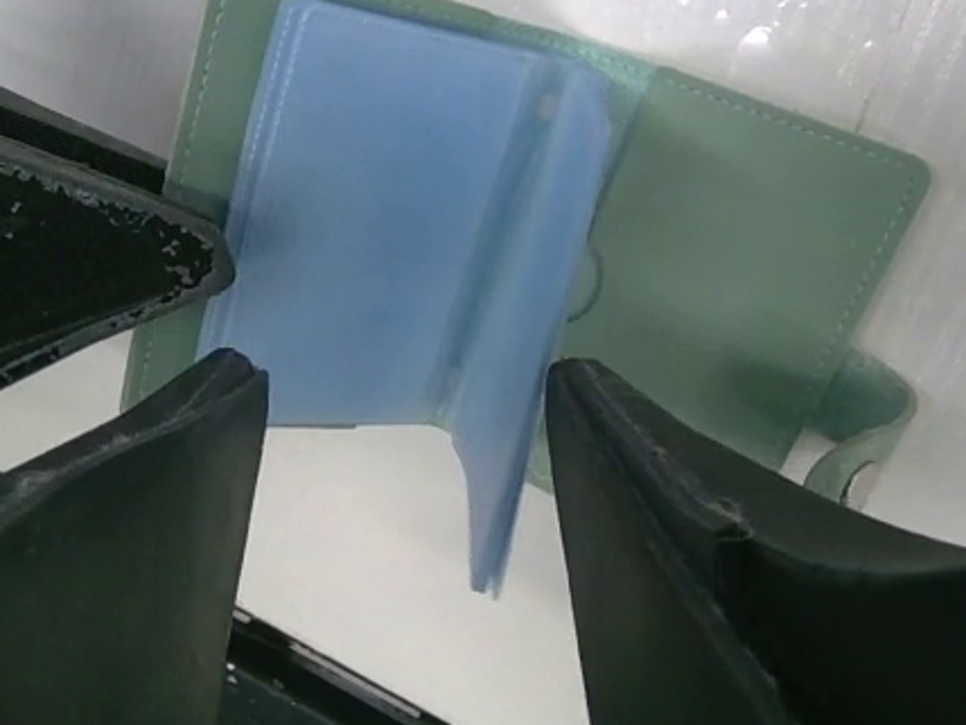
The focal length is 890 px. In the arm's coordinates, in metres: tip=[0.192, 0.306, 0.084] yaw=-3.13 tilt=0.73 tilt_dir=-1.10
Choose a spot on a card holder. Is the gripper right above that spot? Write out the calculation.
Card holder: pixel (420, 166)
Going straight down, the gripper lands at: (480, 308)
Error right in the image: about -0.009 m
Error up in the image: about 0.031 m
Image right, in the arm's axes = (cos(yaw), sin(yaw)) = (cos(-3.13), sin(-3.13)) = (-1.000, -0.012)
Image up, in the arm's axes = (-sin(yaw), cos(yaw)) = (0.012, -1.000)
Move = error right * image right + error up * image up = -0.009 * (-1.000, -0.012) + 0.031 * (0.012, -1.000) = (0.009, -0.031) m
Target = tip + move = (0.192, 0.306) + (0.009, -0.031) = (0.201, 0.275) m
Length of the move = sqrt(0.009^2 + (-0.031)^2) = 0.032 m
Lined up (within 0.02 m)? 0.032 >= 0.02, so no
